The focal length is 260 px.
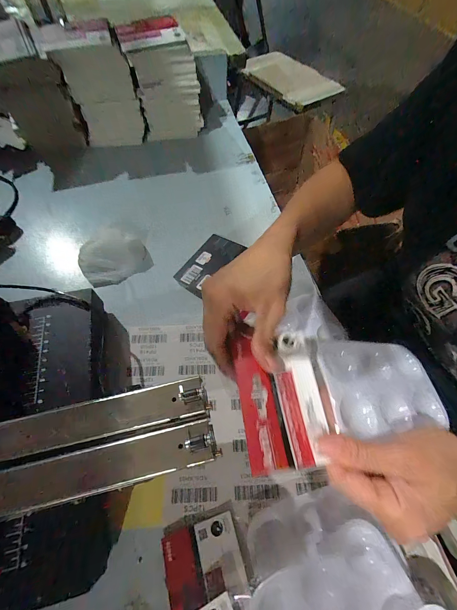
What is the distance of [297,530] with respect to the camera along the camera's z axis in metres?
0.228

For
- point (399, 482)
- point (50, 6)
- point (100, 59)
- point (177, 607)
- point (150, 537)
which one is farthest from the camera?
point (50, 6)

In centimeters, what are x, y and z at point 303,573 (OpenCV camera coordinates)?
(6.0, 21.4, 20.6)

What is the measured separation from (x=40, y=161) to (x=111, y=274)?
0.303 m

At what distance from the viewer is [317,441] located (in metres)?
0.188

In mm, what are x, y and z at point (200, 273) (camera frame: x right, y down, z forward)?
(-39, -43, 358)

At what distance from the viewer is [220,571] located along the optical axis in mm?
214

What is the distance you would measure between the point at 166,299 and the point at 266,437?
0.227 metres

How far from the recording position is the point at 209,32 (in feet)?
1.865

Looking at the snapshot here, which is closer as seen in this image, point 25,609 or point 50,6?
point 25,609

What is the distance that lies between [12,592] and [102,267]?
31.2cm

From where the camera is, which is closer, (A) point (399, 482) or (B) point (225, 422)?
(A) point (399, 482)

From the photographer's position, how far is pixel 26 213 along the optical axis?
1.346 feet

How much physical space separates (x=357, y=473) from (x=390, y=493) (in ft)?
0.064

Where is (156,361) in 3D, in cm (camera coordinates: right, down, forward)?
(-8.6, 6.7, 30.9)

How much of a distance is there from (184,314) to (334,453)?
22.7 centimetres

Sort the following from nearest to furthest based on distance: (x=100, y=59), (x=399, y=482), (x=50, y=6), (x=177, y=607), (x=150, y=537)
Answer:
(x=399, y=482)
(x=177, y=607)
(x=150, y=537)
(x=100, y=59)
(x=50, y=6)

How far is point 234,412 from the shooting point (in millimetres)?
284

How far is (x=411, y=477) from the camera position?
0.534 ft

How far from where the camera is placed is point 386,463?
17.0 cm

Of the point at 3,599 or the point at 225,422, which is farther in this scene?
the point at 225,422

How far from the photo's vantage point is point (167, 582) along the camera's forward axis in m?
0.213

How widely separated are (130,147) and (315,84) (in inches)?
31.96
